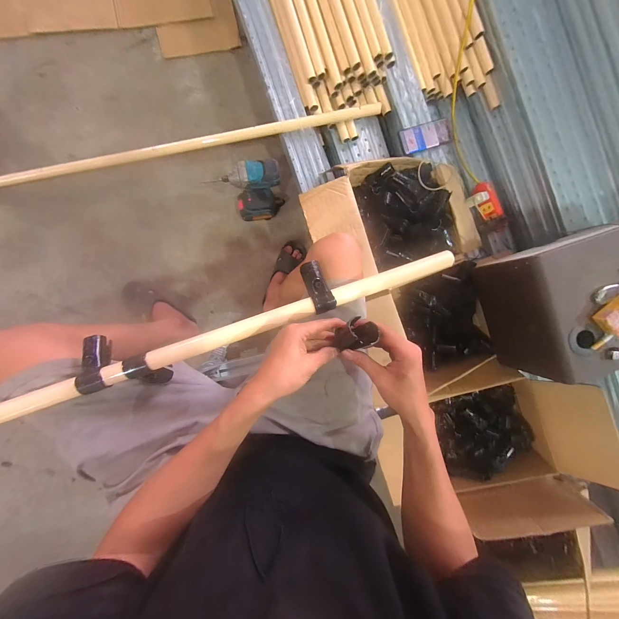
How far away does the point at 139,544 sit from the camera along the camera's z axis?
0.923 ft

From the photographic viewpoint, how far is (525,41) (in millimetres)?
736

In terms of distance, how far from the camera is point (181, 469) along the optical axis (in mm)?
305

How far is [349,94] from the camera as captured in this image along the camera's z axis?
0.789m

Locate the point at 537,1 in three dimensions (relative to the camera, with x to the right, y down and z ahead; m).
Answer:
(0.619, -0.837, 0.724)

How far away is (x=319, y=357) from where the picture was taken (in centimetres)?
35.6

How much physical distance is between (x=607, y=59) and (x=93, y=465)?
138.9cm

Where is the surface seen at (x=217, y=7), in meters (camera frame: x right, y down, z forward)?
(-0.302, -0.989, 0.873)

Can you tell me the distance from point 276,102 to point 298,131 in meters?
0.098

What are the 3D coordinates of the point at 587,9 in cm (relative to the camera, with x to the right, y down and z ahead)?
(70.6, -76.1, 67.7)

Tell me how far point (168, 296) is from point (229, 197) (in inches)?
15.35

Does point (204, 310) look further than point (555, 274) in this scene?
Yes

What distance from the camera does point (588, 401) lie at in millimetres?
612

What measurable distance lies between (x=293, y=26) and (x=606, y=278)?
0.990 m

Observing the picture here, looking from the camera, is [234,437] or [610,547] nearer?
[234,437]

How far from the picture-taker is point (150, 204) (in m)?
0.891

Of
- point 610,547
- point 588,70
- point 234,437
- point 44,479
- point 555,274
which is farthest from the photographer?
point 610,547

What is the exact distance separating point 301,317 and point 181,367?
0.265 metres

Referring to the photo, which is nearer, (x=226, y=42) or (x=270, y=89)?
(x=270, y=89)

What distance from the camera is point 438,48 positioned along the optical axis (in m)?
0.793

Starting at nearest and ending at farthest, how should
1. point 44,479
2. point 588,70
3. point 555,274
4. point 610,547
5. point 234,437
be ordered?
point 234,437
point 555,274
point 588,70
point 44,479
point 610,547

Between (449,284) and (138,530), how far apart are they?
807 millimetres

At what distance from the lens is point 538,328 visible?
57.5cm
